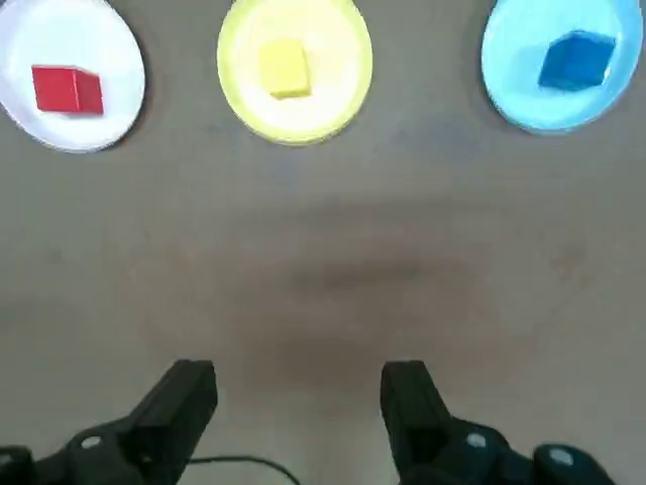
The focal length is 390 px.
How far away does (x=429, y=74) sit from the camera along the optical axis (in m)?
0.481

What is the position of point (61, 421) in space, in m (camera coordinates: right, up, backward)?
(-0.414, -0.274, -0.605)

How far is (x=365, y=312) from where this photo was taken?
1.835ft

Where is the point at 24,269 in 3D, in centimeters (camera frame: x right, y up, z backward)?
(-42.3, -3.2, -54.3)

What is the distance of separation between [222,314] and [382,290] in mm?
230

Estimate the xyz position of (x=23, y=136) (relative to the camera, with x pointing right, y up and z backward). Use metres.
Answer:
(-0.390, 0.142, -0.500)

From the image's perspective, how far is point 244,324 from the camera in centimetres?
56.4

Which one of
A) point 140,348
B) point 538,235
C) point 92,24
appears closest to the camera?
point 92,24

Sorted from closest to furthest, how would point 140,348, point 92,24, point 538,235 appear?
point 92,24 → point 538,235 → point 140,348

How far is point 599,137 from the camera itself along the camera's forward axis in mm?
499

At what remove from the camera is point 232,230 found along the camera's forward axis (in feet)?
1.738

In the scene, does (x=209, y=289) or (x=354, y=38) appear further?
(x=209, y=289)

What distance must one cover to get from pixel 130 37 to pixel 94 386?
0.494 metres

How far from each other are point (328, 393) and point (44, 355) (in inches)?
16.83

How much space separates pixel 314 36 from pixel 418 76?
0.446 ft

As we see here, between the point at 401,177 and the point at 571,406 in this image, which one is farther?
the point at 571,406

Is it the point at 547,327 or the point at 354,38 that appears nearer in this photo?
the point at 354,38

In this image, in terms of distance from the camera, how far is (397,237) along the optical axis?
53.2cm

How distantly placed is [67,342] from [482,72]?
681mm

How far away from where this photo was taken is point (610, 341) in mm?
570

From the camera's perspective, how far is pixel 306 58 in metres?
0.473

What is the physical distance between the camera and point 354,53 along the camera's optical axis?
1.542 feet

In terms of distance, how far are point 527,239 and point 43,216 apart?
2.164 ft
